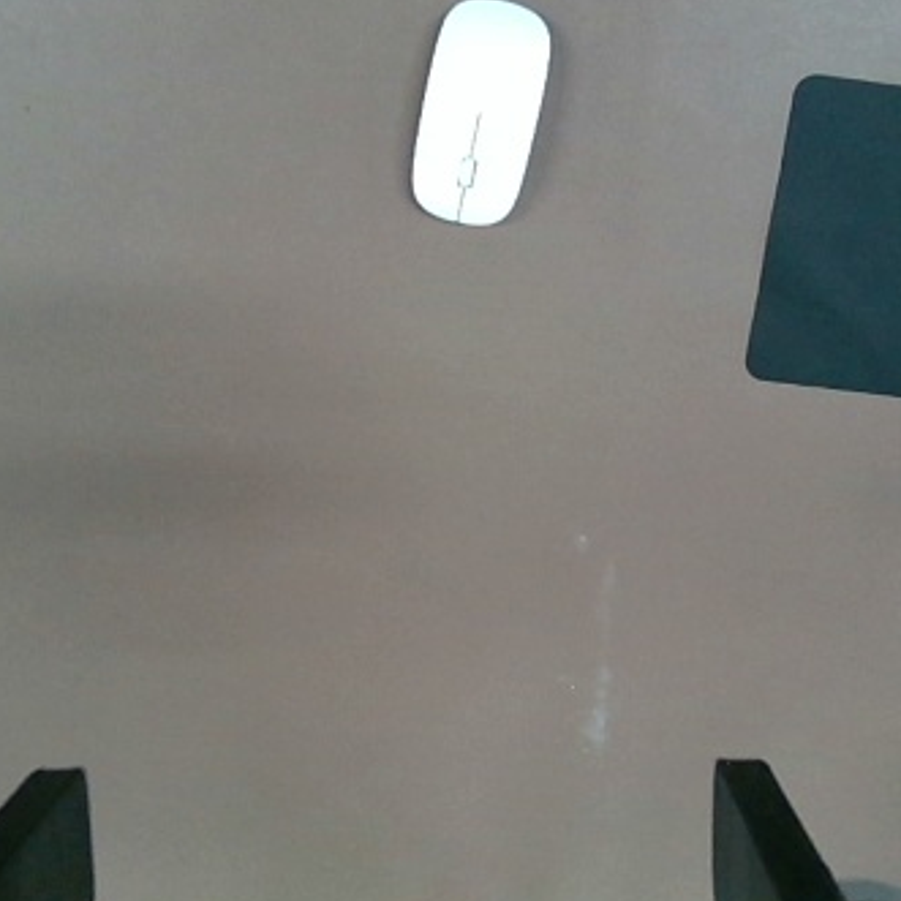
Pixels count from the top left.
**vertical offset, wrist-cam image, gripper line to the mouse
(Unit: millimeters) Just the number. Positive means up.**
+200

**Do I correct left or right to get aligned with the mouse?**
right

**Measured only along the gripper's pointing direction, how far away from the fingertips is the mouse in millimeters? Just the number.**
385

